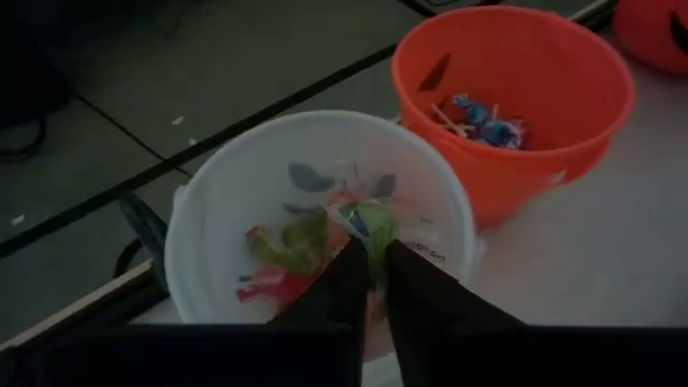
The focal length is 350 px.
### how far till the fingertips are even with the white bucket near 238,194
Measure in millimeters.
The approach depth from the fingertips to the white bucket near 238,194 is about 96mm.

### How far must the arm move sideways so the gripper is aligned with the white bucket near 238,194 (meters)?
The side-to-side move that centers the gripper on the white bucket near 238,194 is 0.074m left.

